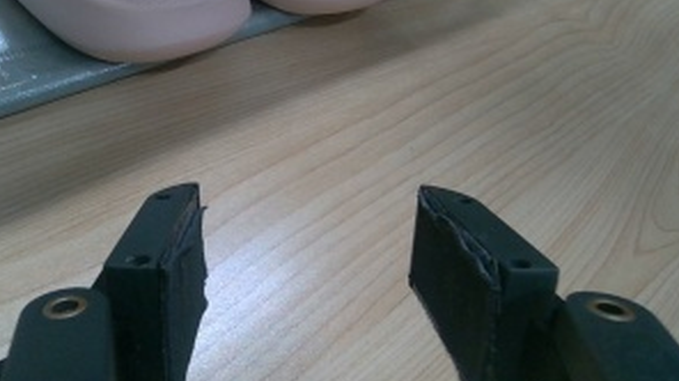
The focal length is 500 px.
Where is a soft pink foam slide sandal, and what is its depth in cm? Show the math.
Position in the image: (136, 8)
Edge pixels: (26, 9), (248, 9)
Size in pixels = 248 - 26 = 222 px
Real size: about 9.1 cm
Distance from the camera = focal length * real size / size in pixels = 500 * 9.1 / 222 = 20.5 cm
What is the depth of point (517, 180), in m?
0.247
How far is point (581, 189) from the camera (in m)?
0.257
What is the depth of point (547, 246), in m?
0.228
